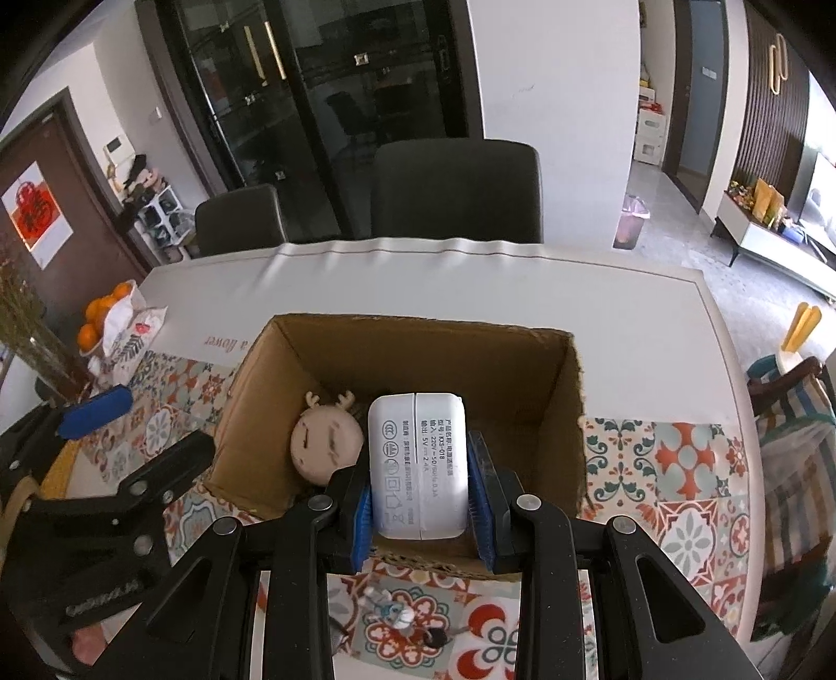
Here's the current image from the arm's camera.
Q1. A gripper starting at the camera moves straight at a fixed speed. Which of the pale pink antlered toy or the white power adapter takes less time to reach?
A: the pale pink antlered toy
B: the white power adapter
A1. B

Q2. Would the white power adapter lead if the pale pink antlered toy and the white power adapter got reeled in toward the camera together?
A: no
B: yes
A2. B

